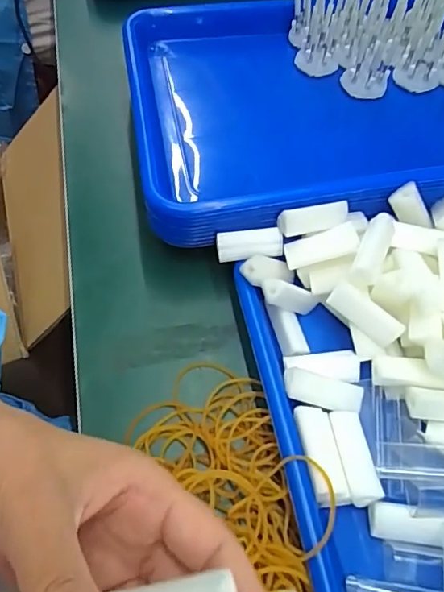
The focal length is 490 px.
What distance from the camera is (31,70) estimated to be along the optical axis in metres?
0.96

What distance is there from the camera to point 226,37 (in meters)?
0.45

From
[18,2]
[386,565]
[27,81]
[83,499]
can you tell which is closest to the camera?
[83,499]

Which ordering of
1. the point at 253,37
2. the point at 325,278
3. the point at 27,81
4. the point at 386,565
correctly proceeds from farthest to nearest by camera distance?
the point at 27,81, the point at 253,37, the point at 325,278, the point at 386,565

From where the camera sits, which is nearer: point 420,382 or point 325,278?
point 420,382

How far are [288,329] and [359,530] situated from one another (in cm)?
11.5

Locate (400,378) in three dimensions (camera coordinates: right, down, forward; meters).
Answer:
(0.103, 0.045, 0.298)

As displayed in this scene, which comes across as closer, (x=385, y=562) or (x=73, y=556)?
(x=73, y=556)

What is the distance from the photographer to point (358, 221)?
0.34 m

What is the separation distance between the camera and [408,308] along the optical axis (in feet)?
1.02

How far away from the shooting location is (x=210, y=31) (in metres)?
0.44

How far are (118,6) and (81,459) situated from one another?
22.25 inches

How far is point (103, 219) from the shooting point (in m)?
0.38

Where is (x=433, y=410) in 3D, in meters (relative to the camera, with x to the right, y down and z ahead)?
(0.118, 0.061, 0.295)

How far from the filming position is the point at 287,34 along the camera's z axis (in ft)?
1.50

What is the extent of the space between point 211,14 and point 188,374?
1.103 feet

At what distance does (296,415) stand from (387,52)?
324 mm

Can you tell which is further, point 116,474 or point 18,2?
point 18,2

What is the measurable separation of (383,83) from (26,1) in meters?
0.77

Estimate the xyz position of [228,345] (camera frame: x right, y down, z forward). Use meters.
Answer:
(0.004, 0.031, 0.344)

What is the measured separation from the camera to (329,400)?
303 millimetres

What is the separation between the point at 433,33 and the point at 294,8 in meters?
0.13

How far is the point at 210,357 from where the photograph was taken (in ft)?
1.11
